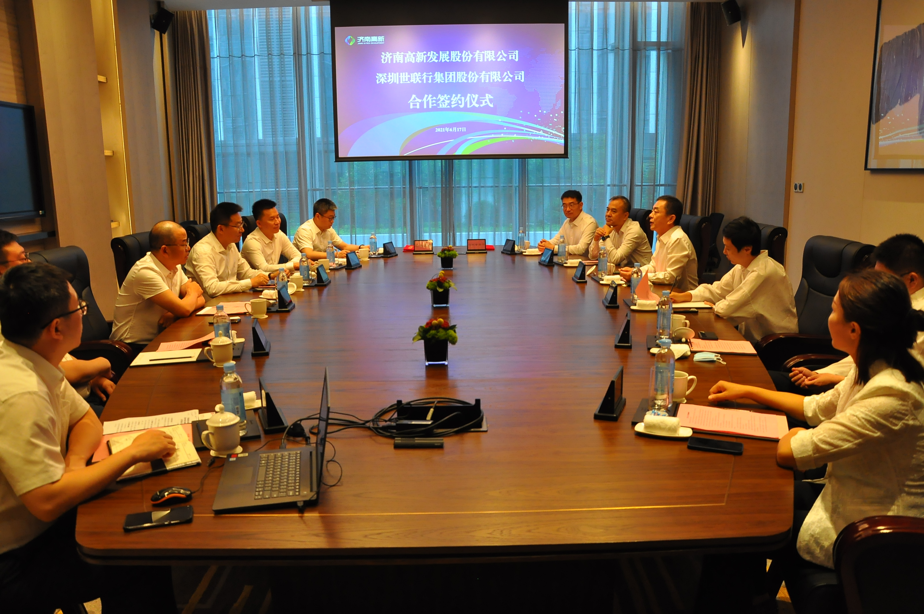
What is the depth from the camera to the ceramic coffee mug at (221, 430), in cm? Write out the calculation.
Edge pixels: (221, 403), (221, 457)
Actual size across the line of sight ≈ 15.0 cm
Size in the image = 457 − 403 = 54 px
Focal length ≈ 690 px
Depth = focal length × actual size ÷ size in the image = 690 × 15.0 ÷ 54 = 191.7 cm
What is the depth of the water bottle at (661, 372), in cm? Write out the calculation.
Edge pixels: (665, 337), (659, 415)
Actual size across the line of sight ≈ 24.4 cm
Size in the image = √((665 − 659)² + (415 − 337)²) = 78 px
Depth = focal length × actual size ÷ size in the image = 690 × 24.4 ÷ 78 = 215.8 cm
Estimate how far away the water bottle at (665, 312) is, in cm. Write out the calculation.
Edge pixels: (665, 290), (663, 338)
Actual size across the line of sight ≈ 21.5 cm
Size in the image = √((665 − 663)² + (338 − 290)²) = 48 px
Depth = focal length × actual size ÷ size in the image = 690 × 21.5 ÷ 48 = 309.1 cm
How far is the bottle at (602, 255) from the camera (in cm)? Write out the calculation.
Edge pixels: (604, 240), (601, 276)
Actual size across the line of sight ≈ 25.6 cm
Size in the image = √((604 − 601)² + (276 − 240)²) = 36 px
Depth = focal length × actual size ÷ size in the image = 690 × 25.6 ÷ 36 = 490.7 cm
